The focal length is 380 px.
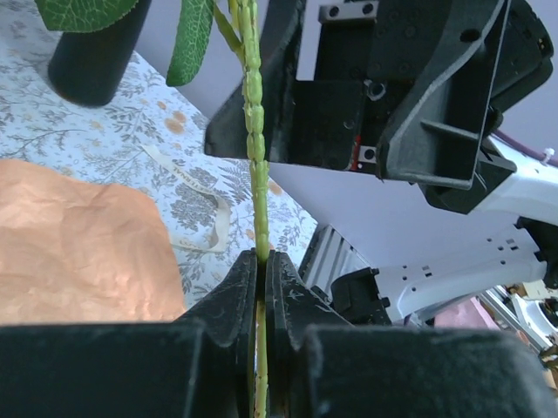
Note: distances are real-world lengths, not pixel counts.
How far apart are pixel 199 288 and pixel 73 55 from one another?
1.224ft

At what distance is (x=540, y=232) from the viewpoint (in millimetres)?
445

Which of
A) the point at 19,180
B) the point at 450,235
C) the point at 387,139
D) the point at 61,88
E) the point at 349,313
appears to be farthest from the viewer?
the point at 450,235

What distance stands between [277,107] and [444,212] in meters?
0.657

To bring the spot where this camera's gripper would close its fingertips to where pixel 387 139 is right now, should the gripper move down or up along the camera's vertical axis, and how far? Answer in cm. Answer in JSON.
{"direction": "up", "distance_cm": 4.3}

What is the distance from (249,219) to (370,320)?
0.285m

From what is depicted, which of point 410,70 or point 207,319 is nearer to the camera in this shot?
point 207,319

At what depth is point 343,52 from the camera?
0.223m

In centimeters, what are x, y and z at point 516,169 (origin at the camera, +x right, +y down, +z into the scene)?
(19.9, -3.3, 31.5)

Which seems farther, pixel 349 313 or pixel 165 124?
pixel 165 124

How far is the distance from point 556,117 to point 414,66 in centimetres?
56.9

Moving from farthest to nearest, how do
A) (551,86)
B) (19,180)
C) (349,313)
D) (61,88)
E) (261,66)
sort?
(551,86) > (61,88) > (349,313) > (19,180) > (261,66)

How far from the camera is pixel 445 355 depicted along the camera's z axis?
3.2cm

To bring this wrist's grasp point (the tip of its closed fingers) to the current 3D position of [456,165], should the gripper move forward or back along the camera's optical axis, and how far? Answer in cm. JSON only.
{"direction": "forward", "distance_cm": 2.5}

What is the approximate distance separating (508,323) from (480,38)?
4.160ft

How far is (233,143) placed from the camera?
172 millimetres

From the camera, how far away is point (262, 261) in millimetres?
125

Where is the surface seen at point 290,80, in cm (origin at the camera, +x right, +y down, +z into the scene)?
(0.6, -7.1, 20.8)

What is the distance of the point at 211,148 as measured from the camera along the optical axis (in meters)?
0.160

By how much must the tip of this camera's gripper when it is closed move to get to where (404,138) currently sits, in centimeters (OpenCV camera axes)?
(5.0, -4.6, -1.5)

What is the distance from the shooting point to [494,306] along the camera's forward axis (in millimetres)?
1147

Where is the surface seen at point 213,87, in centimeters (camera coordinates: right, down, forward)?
(-13.8, -25.5, 78.5)

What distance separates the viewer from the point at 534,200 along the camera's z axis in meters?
0.358

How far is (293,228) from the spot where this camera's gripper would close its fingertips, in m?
0.602

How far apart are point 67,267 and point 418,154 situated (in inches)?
14.97

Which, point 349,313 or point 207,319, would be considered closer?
point 207,319

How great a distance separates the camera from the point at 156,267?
17.63 inches
